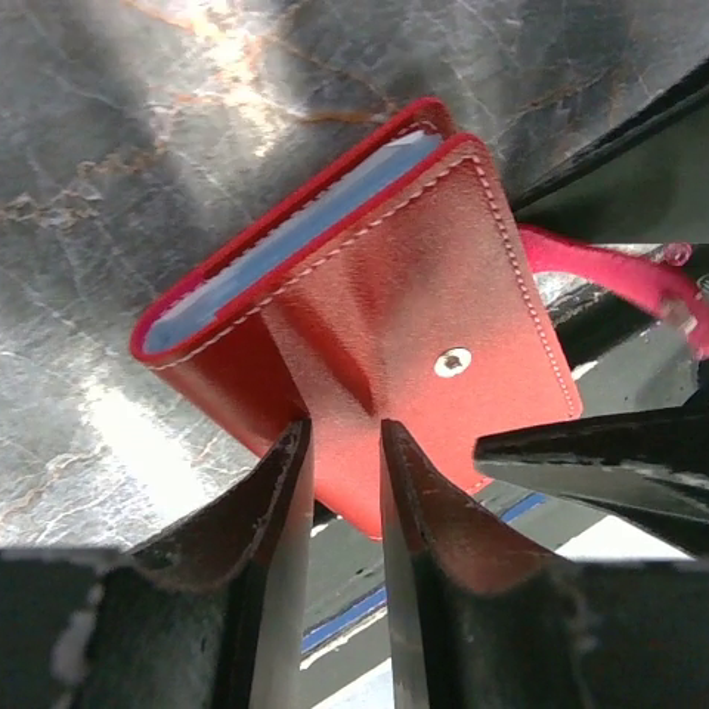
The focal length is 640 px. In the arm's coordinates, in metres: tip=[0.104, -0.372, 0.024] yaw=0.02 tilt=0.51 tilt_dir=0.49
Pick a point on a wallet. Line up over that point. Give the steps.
Wallet: at (359, 318)
Going straight down, the gripper lands at: (341, 429)
Gap right in the picture: about 0.003 m
Gap up in the picture: about 0.033 m
Picture right, in the arm's axes = (cos(yaw), sin(yaw)) = (cos(0.02), sin(0.02)) = (1.000, 0.020)
Picture up, in the arm's axes = (-sin(yaw), cos(yaw)) = (-0.020, 1.000)
Move = gap right * picture right + gap up * picture up = 0.003 * (1.000, 0.020) + 0.033 * (-0.020, 1.000) = (0.002, 0.033) m
New position = tip + move = (0.104, -0.372) + (0.002, 0.033) = (0.106, -0.339) m
Distance to move = sqrt(0.002^2 + 0.033^2) = 0.033 m
Lined up before moving (within 0.02 m)? 0.033 >= 0.02, so no
